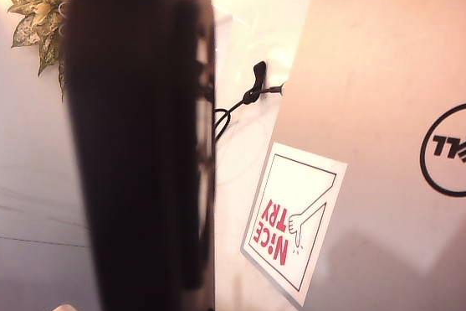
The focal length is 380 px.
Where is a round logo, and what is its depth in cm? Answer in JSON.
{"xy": [453, 147], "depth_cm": 16.0}
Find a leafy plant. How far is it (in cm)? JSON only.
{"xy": [38, 1], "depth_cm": 90.2}
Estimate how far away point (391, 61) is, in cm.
20.2
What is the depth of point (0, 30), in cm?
94.0
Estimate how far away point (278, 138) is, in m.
0.295
